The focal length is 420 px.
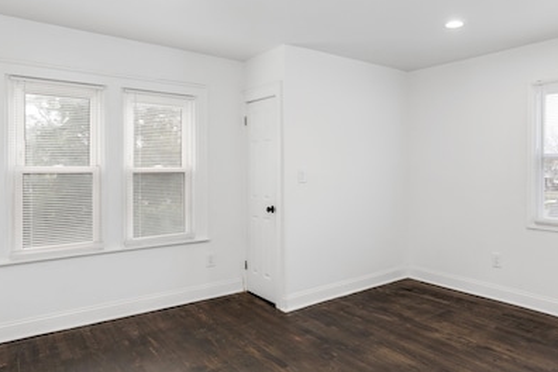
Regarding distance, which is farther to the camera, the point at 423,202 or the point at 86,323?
the point at 423,202

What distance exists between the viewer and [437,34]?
3.48m

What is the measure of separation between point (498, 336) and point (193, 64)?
3.73m

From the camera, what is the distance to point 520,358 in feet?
9.22

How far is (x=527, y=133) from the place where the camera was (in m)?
3.69

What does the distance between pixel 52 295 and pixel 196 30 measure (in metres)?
2.48

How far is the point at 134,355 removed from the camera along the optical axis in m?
3.29

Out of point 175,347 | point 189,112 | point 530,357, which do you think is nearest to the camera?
point 530,357

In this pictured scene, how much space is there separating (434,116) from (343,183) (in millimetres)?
1365

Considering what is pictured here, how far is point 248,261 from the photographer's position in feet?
15.4

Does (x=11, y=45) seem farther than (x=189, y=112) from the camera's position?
No

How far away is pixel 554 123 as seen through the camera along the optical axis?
3.55 metres

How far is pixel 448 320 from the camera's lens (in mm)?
3596

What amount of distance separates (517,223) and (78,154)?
4053 millimetres

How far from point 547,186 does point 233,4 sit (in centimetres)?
317

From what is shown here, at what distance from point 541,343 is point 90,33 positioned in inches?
176

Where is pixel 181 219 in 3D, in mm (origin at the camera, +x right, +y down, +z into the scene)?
(-943, 320, 4419)

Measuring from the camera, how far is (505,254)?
3941 millimetres

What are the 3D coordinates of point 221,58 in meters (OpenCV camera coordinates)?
(-0.57, -1.35, 4.51)

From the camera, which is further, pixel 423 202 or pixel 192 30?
pixel 423 202

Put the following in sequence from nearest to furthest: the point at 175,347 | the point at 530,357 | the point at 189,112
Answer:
the point at 530,357, the point at 175,347, the point at 189,112

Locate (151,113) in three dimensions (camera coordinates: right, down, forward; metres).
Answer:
(-1.18, -0.70, 4.22)

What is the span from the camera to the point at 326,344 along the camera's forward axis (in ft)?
10.7
